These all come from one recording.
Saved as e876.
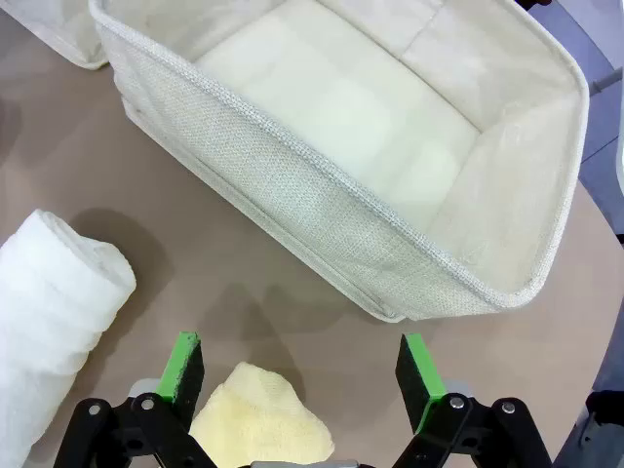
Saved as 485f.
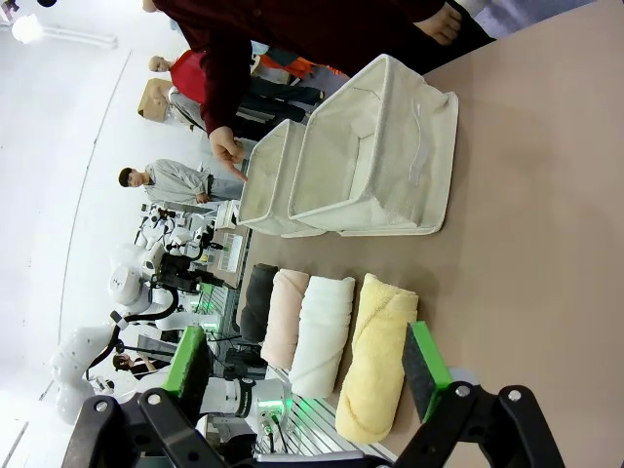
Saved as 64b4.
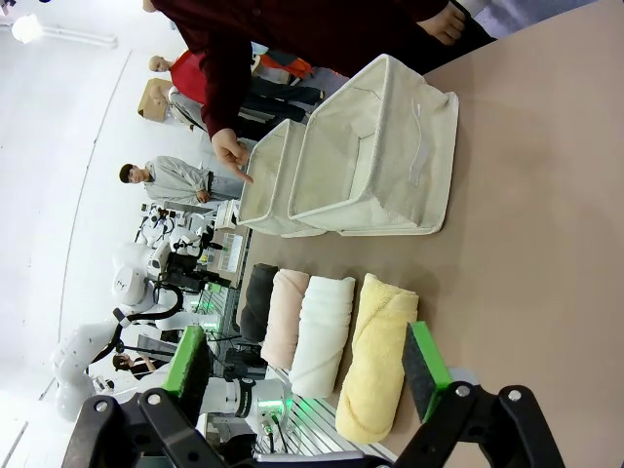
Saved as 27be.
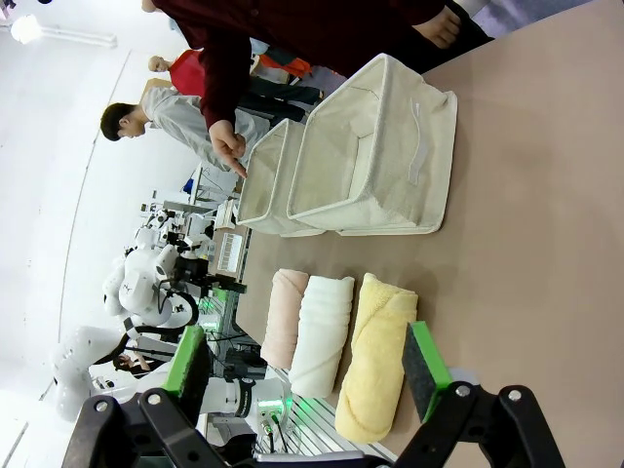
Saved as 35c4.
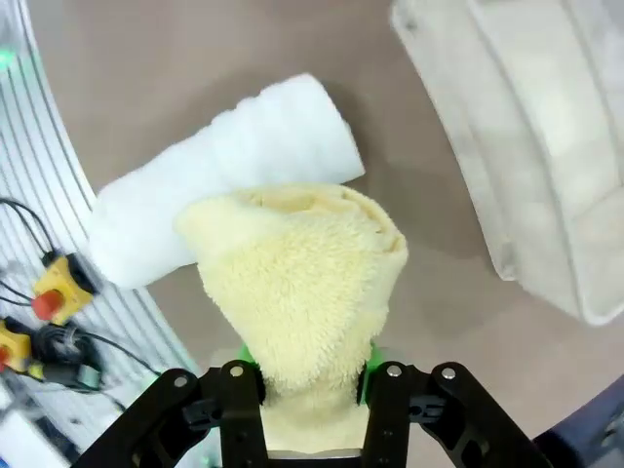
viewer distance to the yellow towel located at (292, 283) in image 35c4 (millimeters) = 112
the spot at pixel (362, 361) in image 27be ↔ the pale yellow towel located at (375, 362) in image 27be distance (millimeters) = 19
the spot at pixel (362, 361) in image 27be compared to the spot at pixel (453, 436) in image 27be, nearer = spot at pixel (453, 436) in image 27be
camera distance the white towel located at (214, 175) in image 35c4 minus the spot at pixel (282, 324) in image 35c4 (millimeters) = 105
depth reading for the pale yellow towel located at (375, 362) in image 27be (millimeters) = 426
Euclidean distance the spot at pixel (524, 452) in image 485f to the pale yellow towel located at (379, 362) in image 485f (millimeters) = 371
